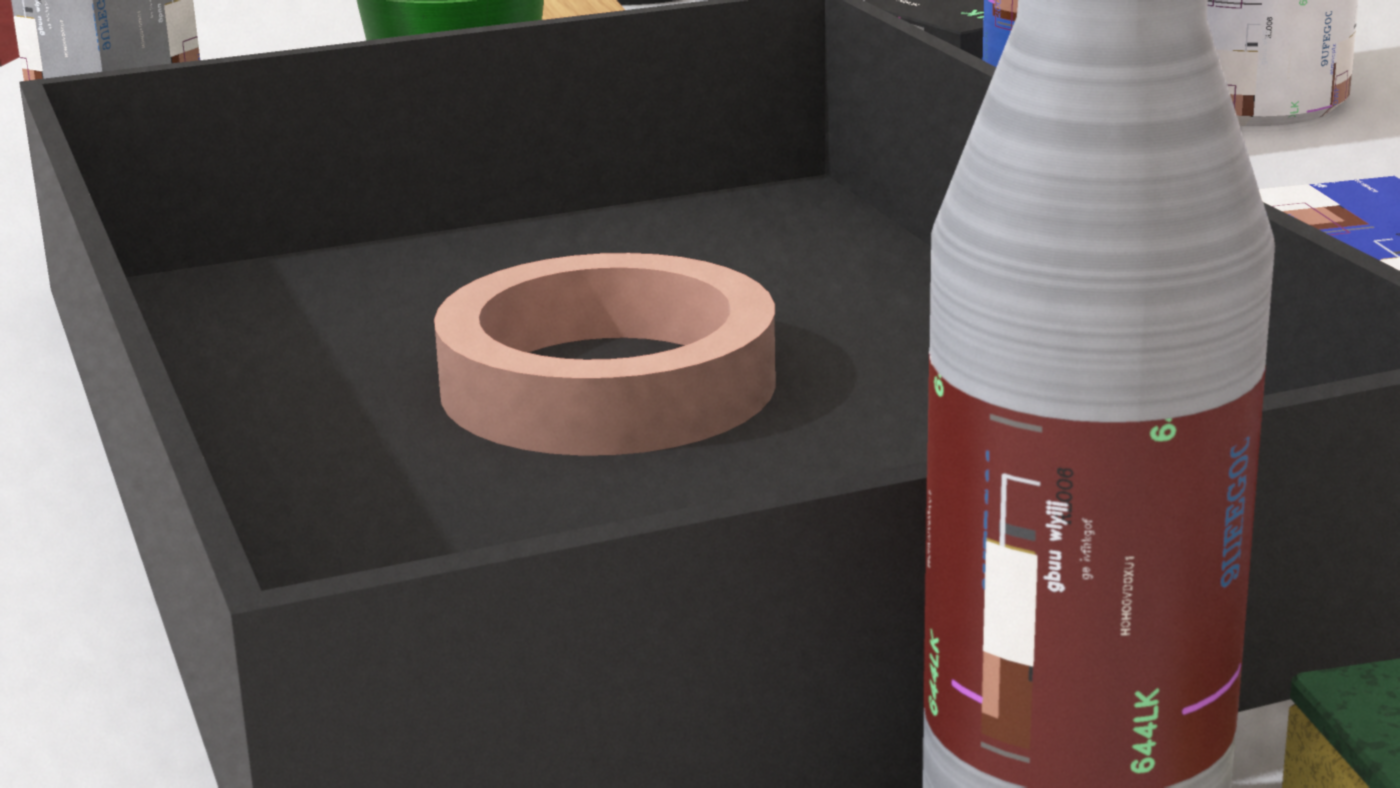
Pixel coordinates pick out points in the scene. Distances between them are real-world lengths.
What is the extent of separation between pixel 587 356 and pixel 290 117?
0.16 metres

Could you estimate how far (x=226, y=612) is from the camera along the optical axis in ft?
1.36

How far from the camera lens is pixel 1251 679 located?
1.662 feet

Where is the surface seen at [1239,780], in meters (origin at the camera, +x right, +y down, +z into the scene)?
(0.117, 0.084, 0.484)

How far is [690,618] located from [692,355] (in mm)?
204

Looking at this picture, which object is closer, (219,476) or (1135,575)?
(1135,575)

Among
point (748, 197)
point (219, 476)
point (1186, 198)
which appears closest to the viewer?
point (1186, 198)

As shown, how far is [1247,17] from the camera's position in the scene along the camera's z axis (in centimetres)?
89.9

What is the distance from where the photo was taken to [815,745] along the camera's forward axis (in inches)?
18.44

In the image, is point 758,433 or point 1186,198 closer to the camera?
point 1186,198

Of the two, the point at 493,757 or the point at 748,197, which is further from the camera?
the point at 748,197

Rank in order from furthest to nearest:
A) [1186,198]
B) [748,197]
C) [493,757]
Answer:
[748,197], [493,757], [1186,198]

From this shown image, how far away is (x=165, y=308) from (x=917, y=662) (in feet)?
1.22

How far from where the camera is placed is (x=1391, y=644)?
51.9cm

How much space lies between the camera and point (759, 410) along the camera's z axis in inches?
26.09

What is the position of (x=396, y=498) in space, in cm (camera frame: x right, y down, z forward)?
(-8.3, 2.9, 61.6)

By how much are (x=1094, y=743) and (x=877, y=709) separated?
0.07 m

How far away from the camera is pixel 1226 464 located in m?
0.39

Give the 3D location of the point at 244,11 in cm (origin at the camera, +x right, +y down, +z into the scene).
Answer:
(-23.5, -19.7, 115.2)

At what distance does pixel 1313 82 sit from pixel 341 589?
0.61 metres

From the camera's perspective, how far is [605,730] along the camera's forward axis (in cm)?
44.8

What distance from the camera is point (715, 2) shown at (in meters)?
0.83

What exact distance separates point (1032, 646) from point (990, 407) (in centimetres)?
4.6
